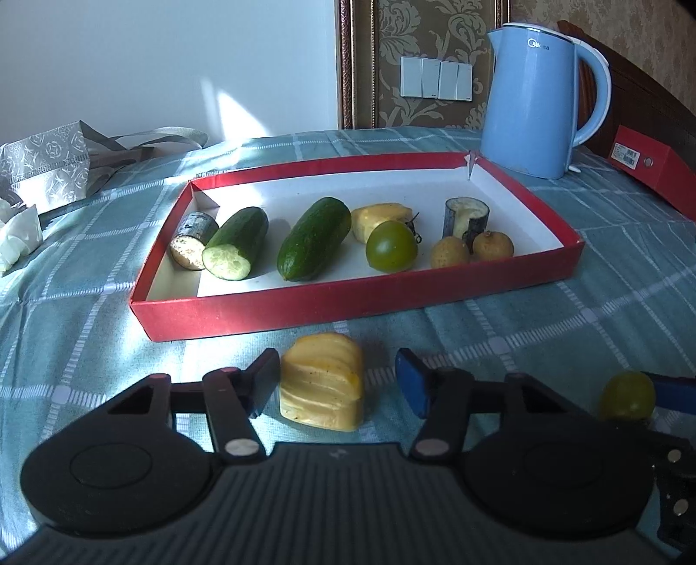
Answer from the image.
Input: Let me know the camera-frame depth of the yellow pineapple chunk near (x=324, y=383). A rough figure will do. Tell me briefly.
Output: It's 135 millimeters away.
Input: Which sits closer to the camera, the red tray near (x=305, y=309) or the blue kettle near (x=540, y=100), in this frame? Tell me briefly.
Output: The red tray is the nearer one.
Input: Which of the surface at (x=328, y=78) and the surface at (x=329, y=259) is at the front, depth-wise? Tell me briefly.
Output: Pretty sure it's the surface at (x=329, y=259).
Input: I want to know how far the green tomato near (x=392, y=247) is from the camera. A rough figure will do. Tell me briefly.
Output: It's roughly 202 millimeters from the lens.
